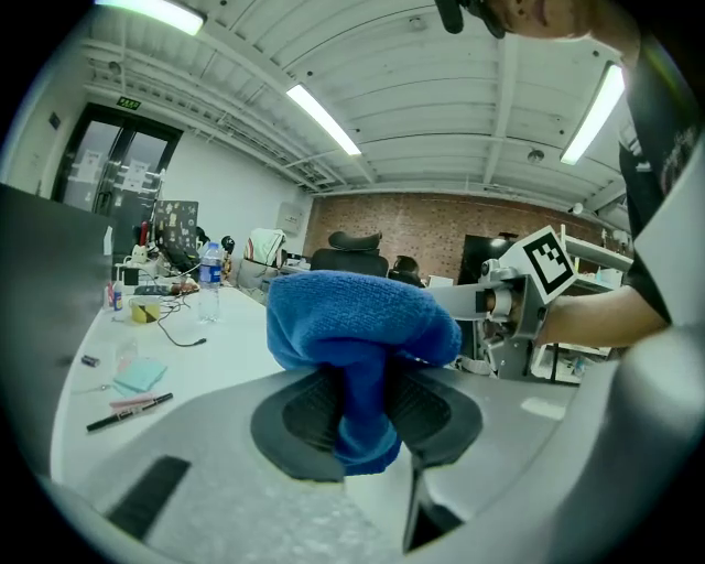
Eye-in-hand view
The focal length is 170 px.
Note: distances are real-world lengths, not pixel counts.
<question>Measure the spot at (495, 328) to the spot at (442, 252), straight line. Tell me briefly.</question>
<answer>About 2.68 m.</answer>
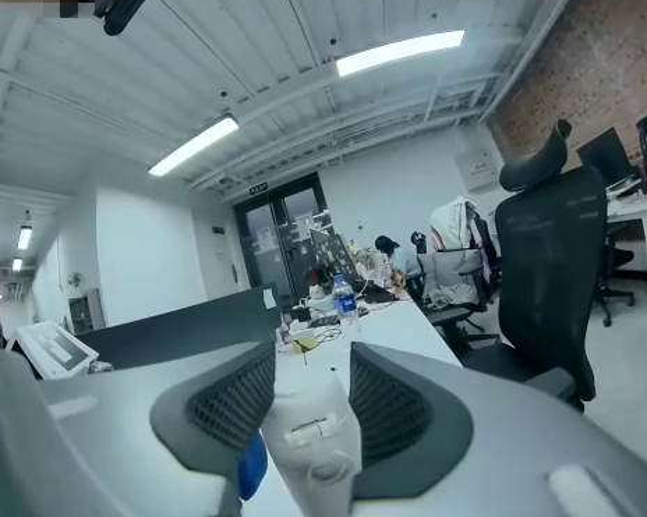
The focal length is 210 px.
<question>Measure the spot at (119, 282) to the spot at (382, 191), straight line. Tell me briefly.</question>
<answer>About 3.73 m.</answer>
